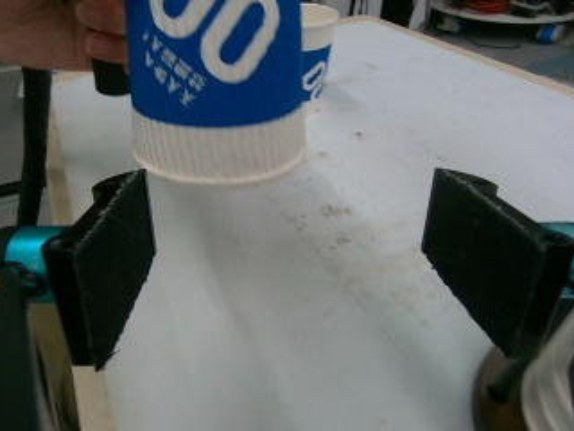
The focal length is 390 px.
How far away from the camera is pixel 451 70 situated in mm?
495

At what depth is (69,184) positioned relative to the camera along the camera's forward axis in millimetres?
316

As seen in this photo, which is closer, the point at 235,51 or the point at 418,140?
the point at 235,51

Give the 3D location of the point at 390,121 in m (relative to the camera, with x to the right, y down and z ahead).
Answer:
(0.102, -0.094, 0.397)

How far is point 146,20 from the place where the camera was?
12.5cm

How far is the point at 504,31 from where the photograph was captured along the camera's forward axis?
2923 millimetres

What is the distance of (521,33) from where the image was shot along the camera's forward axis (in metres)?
2.90

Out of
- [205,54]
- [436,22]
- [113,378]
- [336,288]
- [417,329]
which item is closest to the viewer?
[205,54]

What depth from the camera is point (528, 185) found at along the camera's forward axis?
1.040ft

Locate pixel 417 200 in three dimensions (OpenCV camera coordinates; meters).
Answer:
(0.097, -0.012, 0.301)

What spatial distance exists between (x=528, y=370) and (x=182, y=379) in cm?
15.8

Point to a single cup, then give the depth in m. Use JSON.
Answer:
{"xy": [318, 45], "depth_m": 0.358}

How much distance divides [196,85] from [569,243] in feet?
0.36

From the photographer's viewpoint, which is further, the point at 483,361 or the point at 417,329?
the point at 417,329

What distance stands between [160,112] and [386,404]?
0.535ft

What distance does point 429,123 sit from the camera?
0.39 m

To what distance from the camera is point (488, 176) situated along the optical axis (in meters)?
0.33

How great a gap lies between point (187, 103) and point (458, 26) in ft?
10.87
